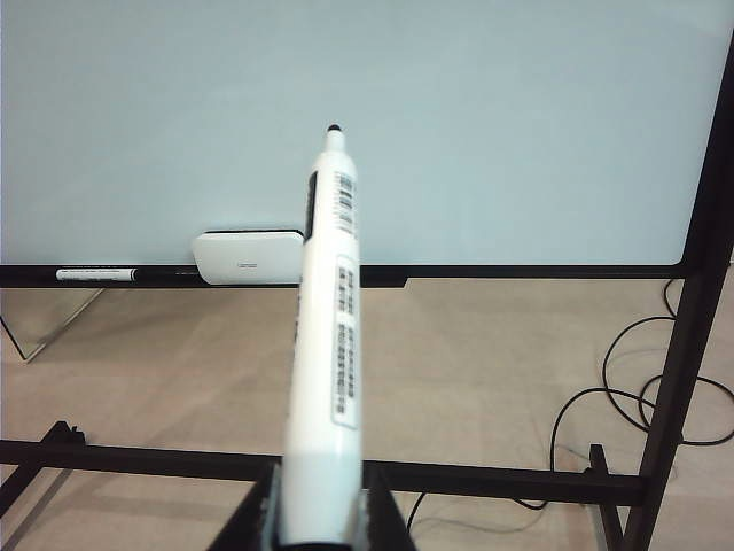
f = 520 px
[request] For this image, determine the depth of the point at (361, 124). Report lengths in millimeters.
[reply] 506 mm
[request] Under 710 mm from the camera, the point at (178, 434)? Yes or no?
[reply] no
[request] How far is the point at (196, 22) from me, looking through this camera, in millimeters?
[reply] 480 mm
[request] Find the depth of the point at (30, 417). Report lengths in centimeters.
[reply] 149.0 cm
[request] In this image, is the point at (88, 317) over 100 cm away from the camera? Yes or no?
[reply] yes
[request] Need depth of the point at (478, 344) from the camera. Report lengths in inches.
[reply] 60.3 in
